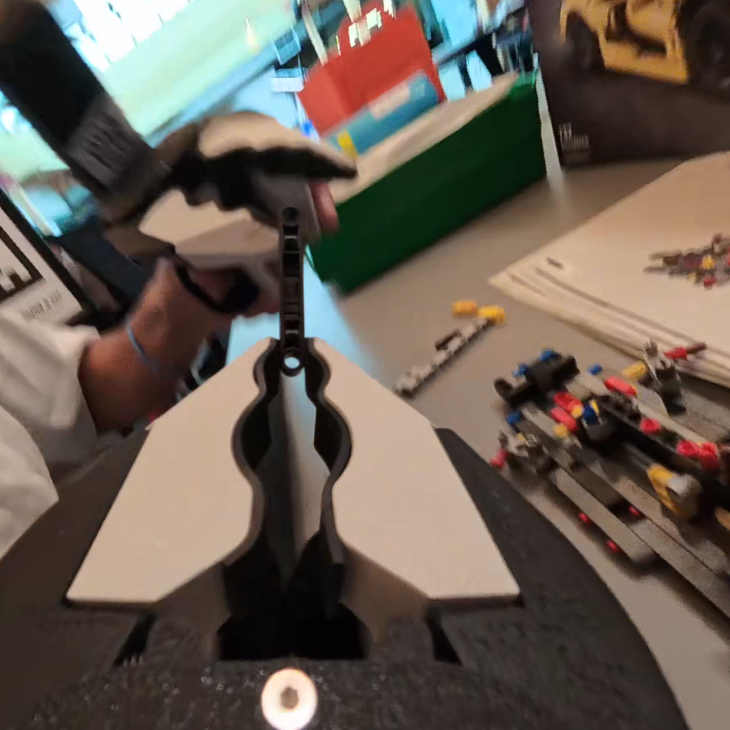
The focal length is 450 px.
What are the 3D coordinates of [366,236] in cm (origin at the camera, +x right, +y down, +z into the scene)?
(-0.3, -14.6, 53.5)

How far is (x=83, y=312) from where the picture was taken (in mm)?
739

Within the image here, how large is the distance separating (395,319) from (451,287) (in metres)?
0.059

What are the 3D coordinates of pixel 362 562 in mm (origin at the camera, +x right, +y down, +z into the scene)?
(-1, 30, 68)

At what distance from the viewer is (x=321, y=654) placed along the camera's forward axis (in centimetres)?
20.1

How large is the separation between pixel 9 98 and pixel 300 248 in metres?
0.169

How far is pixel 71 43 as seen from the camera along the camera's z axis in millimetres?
201

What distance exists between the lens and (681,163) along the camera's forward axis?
43.6cm

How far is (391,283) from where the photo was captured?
531mm

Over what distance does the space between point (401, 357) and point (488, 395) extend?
10.2cm

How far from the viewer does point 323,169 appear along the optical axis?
0.586 ft

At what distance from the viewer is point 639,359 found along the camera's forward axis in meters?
0.273

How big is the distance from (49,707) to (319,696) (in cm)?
2.9

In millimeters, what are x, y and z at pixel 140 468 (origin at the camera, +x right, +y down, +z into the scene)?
(-43, 20, 79)

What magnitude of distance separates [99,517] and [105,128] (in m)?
0.243

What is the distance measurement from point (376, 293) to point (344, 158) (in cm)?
35.4

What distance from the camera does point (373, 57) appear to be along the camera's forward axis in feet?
4.261

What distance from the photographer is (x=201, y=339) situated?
1.197 feet
